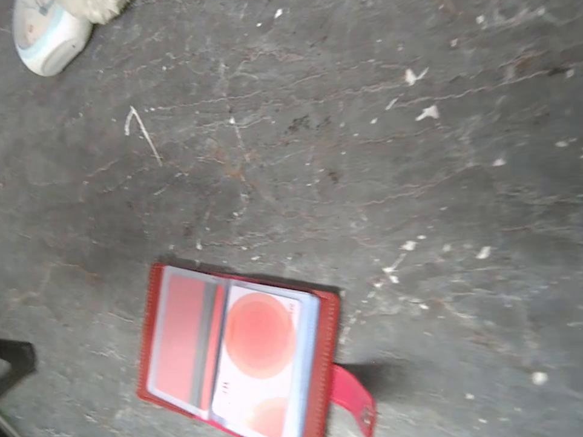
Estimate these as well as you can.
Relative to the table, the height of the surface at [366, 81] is 0.000 metres.
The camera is 0.252 metres above the table.
